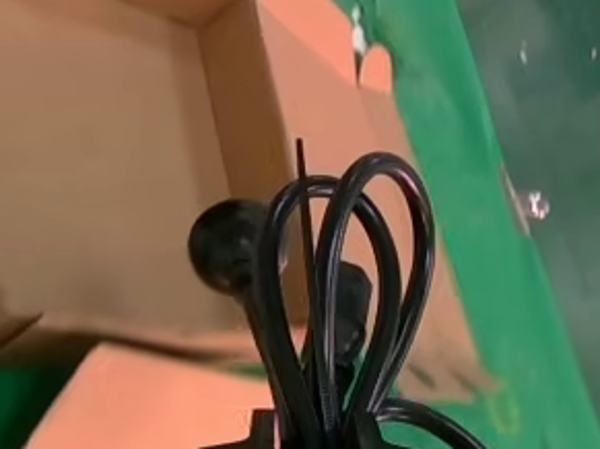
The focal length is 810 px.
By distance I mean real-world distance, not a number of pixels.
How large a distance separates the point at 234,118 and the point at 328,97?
0.366ft

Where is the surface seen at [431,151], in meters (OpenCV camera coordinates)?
(0.118, -0.067, 0.729)

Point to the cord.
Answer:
[332, 281]

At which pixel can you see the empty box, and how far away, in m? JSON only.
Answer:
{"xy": [71, 174], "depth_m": 0.421}

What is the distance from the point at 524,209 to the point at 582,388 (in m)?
0.18

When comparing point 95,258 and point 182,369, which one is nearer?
point 182,369

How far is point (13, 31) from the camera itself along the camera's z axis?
0.43 m

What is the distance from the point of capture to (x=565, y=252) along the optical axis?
9.316 feet

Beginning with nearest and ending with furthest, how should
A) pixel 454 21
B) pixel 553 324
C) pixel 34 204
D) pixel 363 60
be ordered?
pixel 34 204, pixel 363 60, pixel 553 324, pixel 454 21

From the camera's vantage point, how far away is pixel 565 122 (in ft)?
11.05

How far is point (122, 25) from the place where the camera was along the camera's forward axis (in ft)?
1.62

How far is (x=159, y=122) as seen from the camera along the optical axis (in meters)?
0.49

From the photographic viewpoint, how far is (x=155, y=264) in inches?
17.32

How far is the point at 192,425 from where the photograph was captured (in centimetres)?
37.3

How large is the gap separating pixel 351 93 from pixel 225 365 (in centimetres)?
30.1

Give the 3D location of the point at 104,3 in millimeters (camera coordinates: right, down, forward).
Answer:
(-122, -138, 488)

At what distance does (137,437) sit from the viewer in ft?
1.14

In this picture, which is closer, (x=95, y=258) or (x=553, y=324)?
(x=95, y=258)

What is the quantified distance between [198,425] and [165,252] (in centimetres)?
10.8
